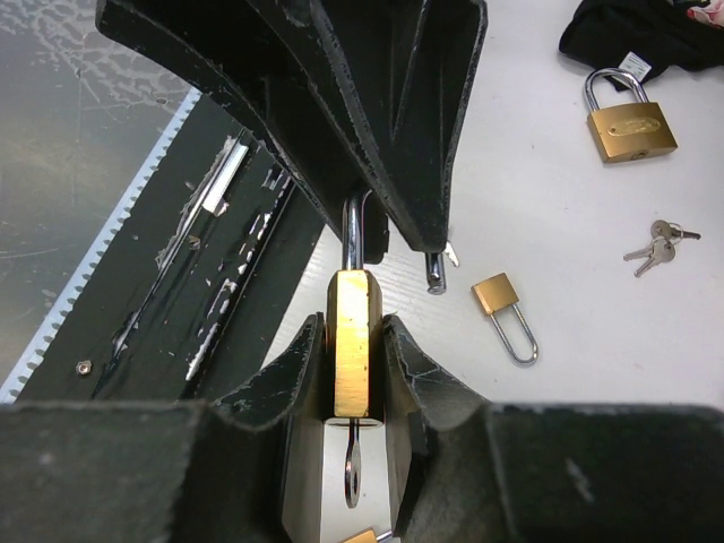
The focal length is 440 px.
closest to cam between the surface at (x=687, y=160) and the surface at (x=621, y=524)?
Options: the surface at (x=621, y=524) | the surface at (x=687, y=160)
the surface at (x=621, y=524)
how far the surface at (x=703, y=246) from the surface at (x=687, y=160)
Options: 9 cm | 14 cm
9 cm
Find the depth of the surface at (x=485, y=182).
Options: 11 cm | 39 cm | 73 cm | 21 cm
39 cm
